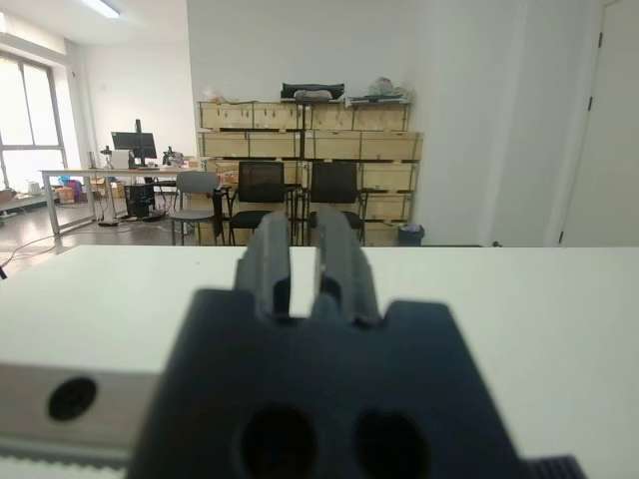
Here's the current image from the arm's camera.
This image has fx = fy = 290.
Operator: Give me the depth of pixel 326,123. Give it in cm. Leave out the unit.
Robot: 268.3
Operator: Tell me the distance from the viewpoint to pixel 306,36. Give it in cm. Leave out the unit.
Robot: 261.5
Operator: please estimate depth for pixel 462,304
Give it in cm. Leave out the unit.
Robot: 42.7
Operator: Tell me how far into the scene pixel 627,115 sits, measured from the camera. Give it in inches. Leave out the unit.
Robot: 68.0
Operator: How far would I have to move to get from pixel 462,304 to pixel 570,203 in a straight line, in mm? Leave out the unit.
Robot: 2565
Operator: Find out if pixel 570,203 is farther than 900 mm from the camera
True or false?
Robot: true
